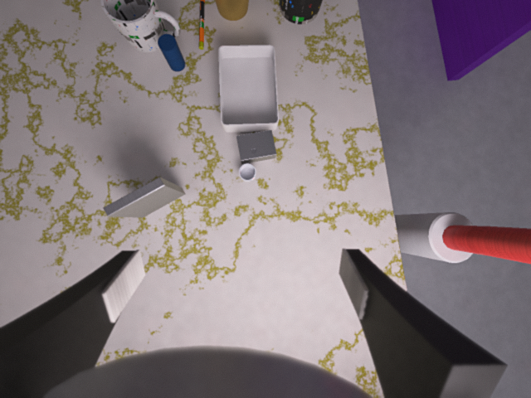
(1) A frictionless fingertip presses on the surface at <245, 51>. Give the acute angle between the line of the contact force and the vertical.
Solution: about 90°
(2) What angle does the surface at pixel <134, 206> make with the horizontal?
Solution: about 89°
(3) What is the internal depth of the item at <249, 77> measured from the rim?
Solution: about 0.031m
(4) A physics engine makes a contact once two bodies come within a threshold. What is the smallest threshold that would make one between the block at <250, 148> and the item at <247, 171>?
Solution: about 0.005m
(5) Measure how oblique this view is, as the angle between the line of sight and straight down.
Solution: about 6°
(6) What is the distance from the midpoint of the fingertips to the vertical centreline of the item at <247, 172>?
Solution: about 0.107m
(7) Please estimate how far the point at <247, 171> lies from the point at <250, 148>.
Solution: about 0.042m
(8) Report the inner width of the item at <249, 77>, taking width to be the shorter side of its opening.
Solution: about 0.097m
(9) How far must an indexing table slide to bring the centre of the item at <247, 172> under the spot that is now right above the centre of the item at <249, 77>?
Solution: about 0.153m
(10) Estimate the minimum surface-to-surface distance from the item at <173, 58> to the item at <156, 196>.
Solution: about 0.219m
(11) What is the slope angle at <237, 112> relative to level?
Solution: about 0°
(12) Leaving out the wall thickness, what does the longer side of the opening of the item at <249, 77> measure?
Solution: about 0.143m
